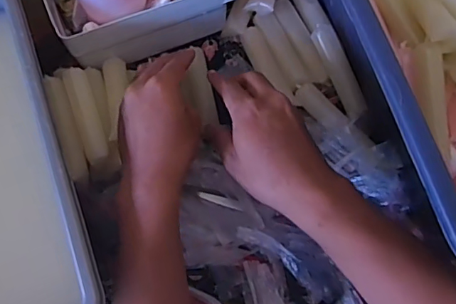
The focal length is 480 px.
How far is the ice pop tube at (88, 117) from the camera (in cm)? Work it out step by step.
Opposite edges: (71, 67), (101, 162)
Physical size ≈ 10.0 cm
Size in pixels = √((101 − 71)² + (162 − 67)²) = 100 px
Distance from the camera = focal length × physical size / size in pixels = 480 × 10.0 / 100 = 48.0 cm
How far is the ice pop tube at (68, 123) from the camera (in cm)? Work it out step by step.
Opposite edges: (51, 76), (82, 182)
Physical size ≈ 10.9 cm
Size in pixels = √((82 − 51)² + (182 − 76)²) = 110 px
Distance from the camera = focal length × physical size / size in pixels = 480 × 10.9 / 110 = 47.6 cm
